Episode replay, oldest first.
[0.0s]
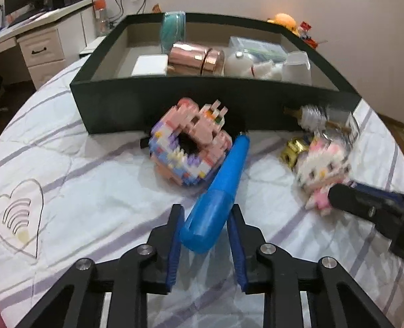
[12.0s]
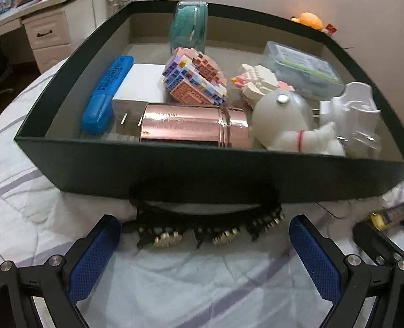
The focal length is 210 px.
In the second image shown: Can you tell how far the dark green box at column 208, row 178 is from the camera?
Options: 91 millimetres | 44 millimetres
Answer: 91 millimetres
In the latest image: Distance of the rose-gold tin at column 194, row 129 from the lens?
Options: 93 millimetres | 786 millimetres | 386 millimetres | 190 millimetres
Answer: 93 millimetres
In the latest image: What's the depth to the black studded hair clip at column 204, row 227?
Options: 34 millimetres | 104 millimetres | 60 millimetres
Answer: 104 millimetres
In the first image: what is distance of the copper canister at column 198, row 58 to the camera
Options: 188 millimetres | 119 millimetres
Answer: 188 millimetres
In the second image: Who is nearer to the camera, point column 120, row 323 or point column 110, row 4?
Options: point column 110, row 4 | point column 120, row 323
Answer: point column 120, row 323
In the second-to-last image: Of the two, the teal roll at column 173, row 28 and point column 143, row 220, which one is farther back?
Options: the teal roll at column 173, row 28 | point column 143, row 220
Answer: the teal roll at column 173, row 28
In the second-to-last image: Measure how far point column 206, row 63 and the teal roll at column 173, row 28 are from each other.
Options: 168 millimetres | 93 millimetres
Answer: 93 millimetres
